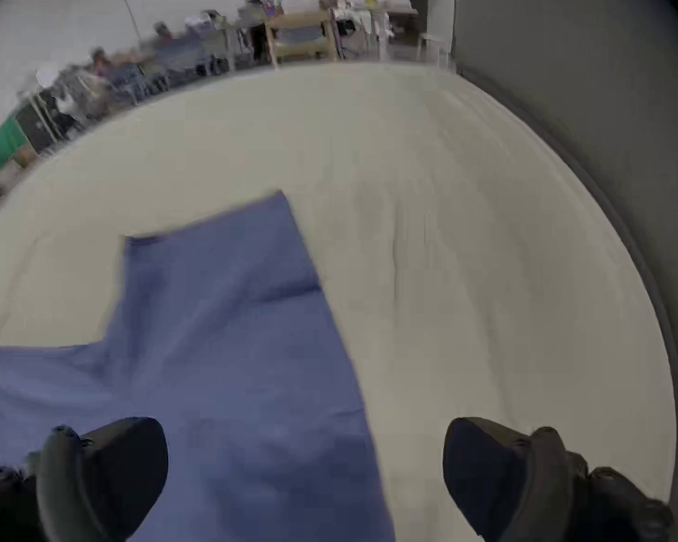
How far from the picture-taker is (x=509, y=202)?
270 mm

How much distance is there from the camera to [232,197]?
269 mm

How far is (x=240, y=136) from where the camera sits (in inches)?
14.34

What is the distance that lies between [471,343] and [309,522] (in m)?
0.160

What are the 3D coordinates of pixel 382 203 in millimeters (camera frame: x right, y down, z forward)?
(44, -67, 258)

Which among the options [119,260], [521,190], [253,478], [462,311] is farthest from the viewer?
[521,190]

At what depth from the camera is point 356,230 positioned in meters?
0.236

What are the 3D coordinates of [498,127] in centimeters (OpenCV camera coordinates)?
(30.8, -27.7, 40.7)

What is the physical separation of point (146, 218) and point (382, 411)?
0.319 metres

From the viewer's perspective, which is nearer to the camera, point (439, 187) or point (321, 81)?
point (439, 187)

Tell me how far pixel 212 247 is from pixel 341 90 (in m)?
0.467

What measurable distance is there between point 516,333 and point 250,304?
8.28 inches

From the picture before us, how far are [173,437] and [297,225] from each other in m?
0.201

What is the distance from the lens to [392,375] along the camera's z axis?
16.2 cm

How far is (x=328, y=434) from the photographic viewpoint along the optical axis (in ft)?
0.452

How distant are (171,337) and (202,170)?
24.1cm

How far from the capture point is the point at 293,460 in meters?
0.128

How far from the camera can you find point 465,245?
0.228 meters

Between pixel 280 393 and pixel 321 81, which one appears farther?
pixel 321 81

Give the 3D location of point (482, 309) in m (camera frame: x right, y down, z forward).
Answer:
(0.114, 0.028, 0.190)

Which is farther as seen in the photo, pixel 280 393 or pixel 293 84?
pixel 293 84

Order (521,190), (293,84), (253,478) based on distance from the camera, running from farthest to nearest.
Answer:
(293,84) > (521,190) > (253,478)

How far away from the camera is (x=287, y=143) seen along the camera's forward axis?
0.337 metres
